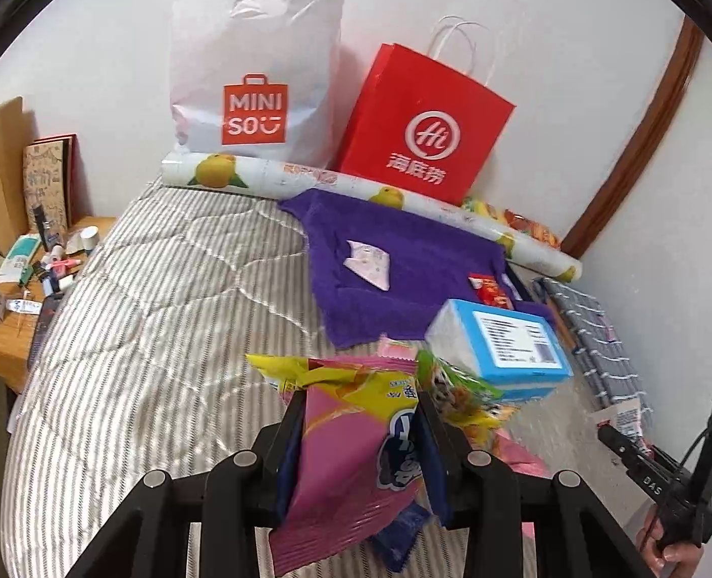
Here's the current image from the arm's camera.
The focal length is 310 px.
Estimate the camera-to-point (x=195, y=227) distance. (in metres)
0.330 m

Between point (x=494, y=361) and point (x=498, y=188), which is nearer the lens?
Point (x=494, y=361)

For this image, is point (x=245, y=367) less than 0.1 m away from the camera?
No

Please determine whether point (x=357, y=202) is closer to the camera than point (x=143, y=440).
No

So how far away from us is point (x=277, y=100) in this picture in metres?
0.345 m

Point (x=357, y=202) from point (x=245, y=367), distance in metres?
0.288 m

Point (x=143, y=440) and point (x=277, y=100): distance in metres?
0.399 m

